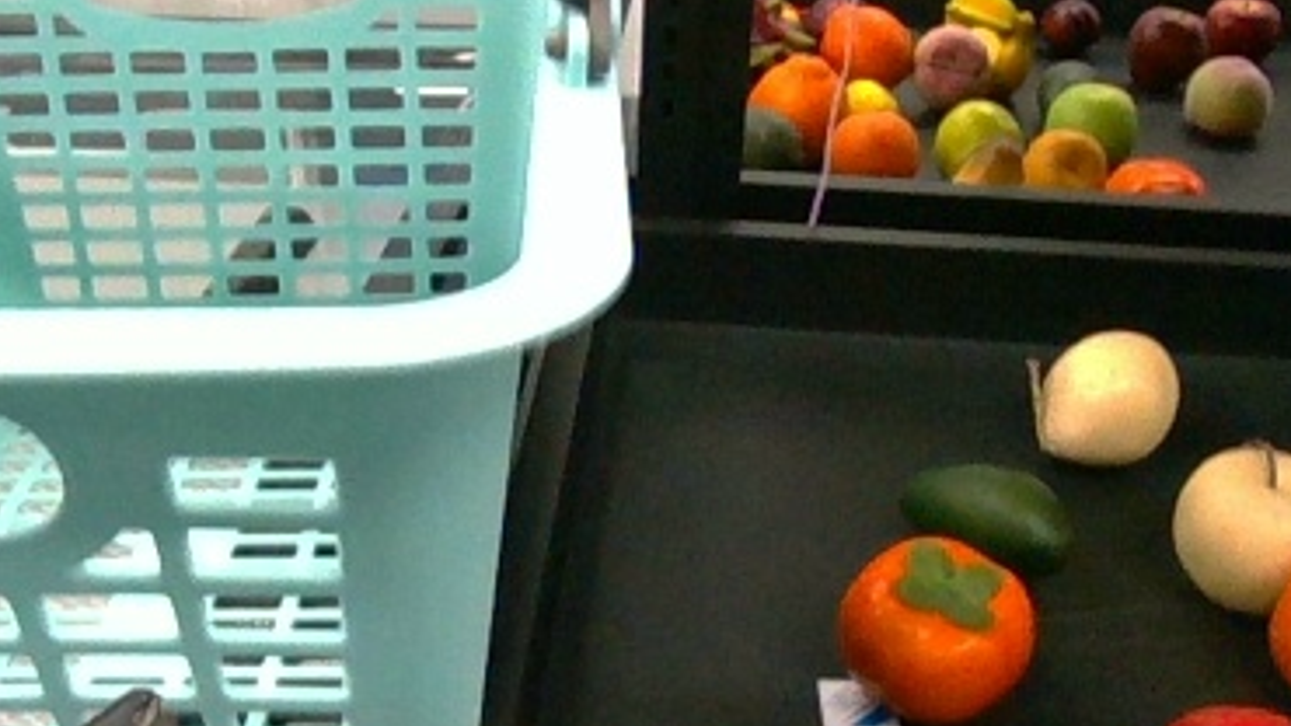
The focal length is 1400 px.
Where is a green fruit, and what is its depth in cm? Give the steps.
Position in the image: (999, 511)
Opposite edges: (915, 478), (1070, 543)
Span in pixels = √((1070 − 915)² + (543 − 478)²) = 168 px
Actual span ≈ 8.8 cm
Distance = focal length × actual span / span in pixels = 1400 × 8.8 / 168 = 73.3 cm
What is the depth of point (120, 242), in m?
0.536
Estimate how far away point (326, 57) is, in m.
0.499
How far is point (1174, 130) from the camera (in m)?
1.366
